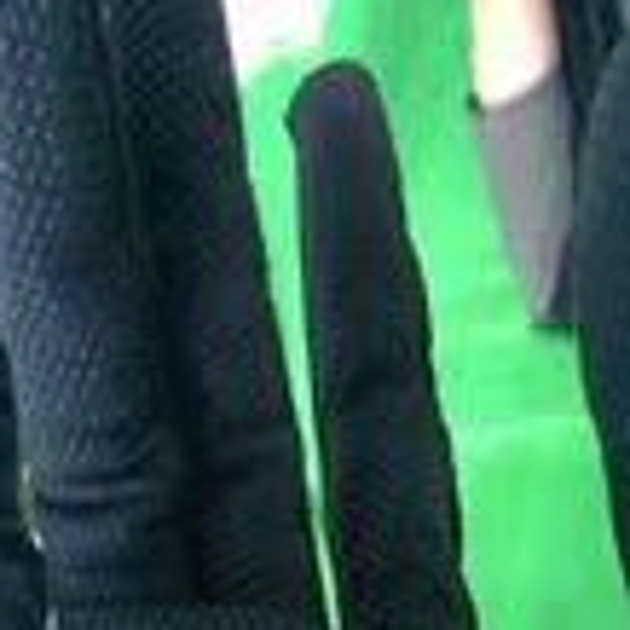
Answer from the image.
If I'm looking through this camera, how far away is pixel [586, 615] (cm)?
Depth: 139.5 cm.
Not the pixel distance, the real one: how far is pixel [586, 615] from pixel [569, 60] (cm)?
Around 81.8 cm.
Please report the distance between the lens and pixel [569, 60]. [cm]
I'd say 79.5 cm.
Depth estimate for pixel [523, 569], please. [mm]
1414 mm.
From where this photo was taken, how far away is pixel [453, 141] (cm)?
Looks like 129.6 cm.
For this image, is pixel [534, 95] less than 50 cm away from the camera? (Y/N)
N
